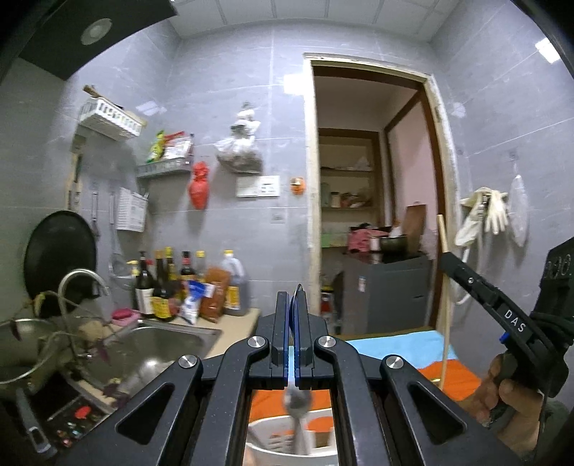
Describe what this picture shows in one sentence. A grey-tiled kitchen with a steel basin and a row of bottles on the left, an open doorway in the middle, and a black gripper reaching in from the bottom while a hand holds a black device on the right.
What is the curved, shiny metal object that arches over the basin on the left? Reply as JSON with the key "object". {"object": "faucet"}
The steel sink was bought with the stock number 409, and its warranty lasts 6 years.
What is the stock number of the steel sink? The stock number of the steel sink is 409.
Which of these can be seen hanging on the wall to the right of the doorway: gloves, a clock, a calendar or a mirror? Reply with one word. Gloves
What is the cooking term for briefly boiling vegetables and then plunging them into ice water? Blanching
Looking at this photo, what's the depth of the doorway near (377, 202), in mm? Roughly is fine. Looks like 2098 mm.
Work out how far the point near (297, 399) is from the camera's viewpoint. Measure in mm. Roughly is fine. Maybe 212 mm.
